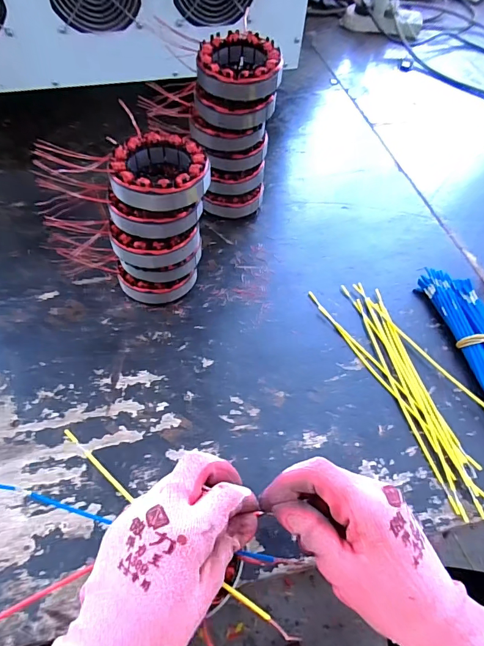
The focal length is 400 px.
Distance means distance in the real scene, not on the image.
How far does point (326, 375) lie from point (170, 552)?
0.24m

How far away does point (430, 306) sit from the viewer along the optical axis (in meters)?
0.46

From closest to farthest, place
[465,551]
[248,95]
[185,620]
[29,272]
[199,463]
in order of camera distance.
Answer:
[185,620] < [199,463] < [248,95] < [29,272] < [465,551]

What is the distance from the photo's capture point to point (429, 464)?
1.174 feet

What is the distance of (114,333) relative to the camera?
1.397 feet

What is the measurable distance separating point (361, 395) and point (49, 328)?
0.33 meters

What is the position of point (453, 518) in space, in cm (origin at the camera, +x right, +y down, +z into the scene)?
(17.6, 16.3, 33.2)

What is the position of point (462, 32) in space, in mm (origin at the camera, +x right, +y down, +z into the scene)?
(521, -686, 937)

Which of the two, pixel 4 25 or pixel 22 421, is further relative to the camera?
pixel 4 25

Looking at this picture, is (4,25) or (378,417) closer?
(378,417)

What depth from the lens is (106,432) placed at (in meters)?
0.36

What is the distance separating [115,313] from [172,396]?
123 millimetres

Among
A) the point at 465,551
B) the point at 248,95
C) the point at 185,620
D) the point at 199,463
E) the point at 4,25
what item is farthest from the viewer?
the point at 465,551

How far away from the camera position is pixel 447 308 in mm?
443

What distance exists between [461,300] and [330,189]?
0.802 ft

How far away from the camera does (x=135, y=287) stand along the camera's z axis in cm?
42.7

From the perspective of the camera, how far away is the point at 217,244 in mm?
511

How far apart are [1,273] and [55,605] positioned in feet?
1.16

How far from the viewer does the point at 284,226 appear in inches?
20.95

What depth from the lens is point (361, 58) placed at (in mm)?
832

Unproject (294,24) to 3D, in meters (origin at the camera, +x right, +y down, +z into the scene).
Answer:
(0.082, -0.464, 0.618)

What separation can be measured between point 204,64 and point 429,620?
1.557ft

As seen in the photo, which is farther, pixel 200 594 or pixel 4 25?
pixel 4 25
